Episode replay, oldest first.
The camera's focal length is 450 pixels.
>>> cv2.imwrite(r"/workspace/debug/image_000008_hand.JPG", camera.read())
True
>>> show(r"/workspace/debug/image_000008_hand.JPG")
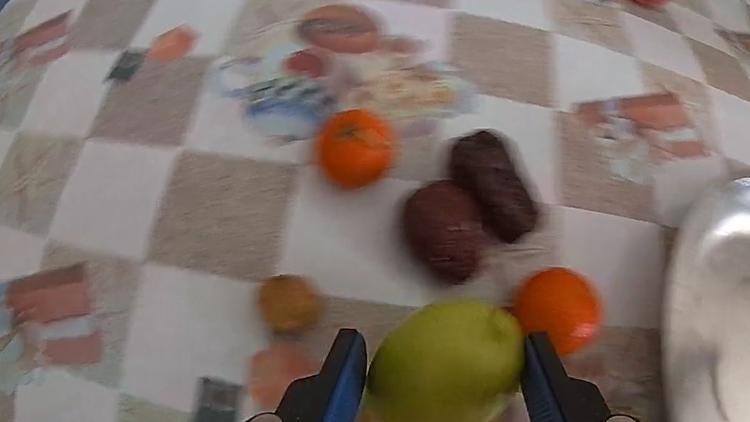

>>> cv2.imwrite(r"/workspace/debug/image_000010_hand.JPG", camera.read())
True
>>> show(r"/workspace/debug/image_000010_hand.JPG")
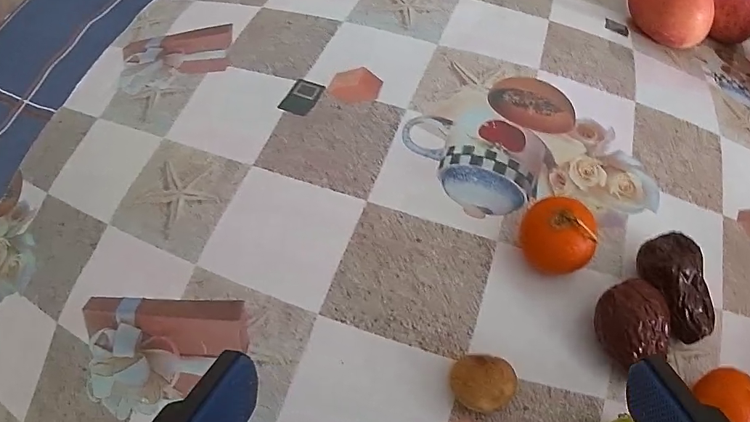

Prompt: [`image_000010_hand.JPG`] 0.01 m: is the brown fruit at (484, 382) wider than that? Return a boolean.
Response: True

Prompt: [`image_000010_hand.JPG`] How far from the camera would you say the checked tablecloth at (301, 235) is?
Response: 0.205 m from the camera.

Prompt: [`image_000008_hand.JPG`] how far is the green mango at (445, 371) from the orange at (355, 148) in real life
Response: Best guess: 0.117 m.

